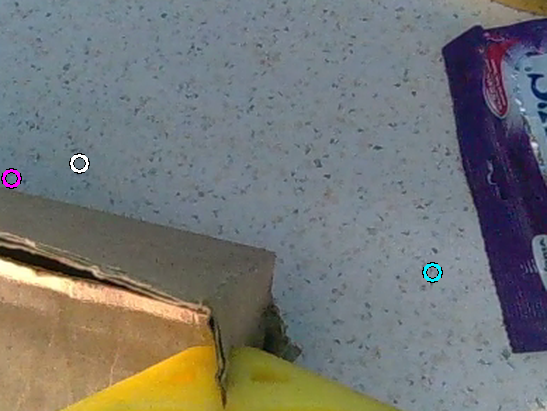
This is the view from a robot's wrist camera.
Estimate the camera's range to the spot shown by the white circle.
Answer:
~286 mm.
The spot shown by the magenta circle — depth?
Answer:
~291 mm.
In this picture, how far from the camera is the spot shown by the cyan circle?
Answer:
~247 mm.
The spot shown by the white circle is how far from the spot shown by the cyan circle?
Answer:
~183 mm.
